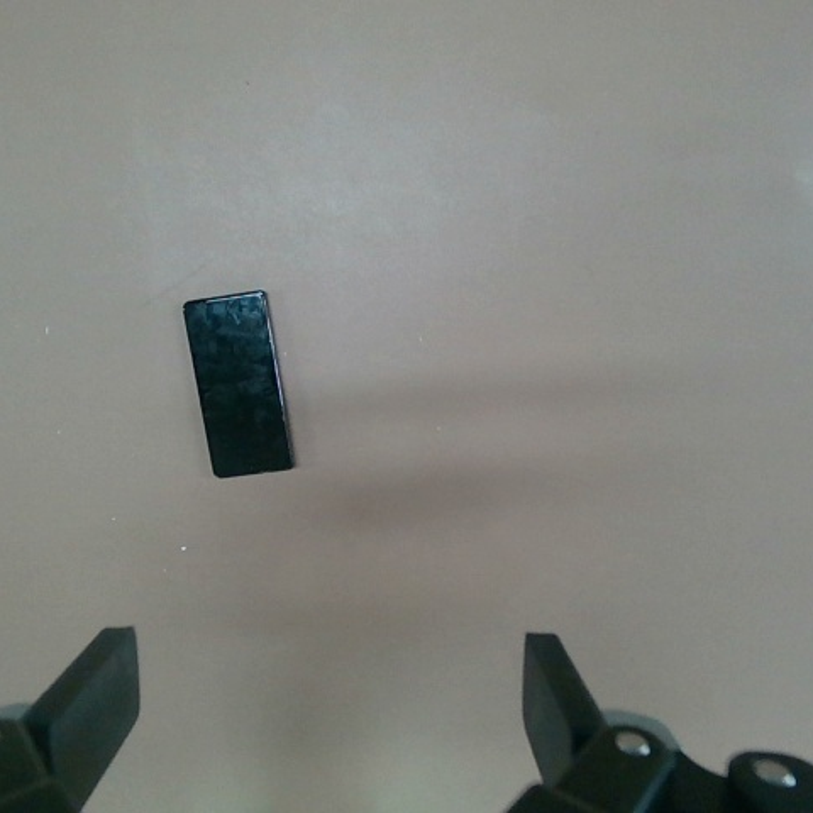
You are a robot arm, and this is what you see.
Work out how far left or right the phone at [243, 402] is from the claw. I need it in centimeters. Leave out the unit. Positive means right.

-10.5

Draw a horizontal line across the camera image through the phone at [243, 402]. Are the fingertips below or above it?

below

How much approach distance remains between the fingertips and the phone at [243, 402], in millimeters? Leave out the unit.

414

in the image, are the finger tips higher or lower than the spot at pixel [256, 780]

higher

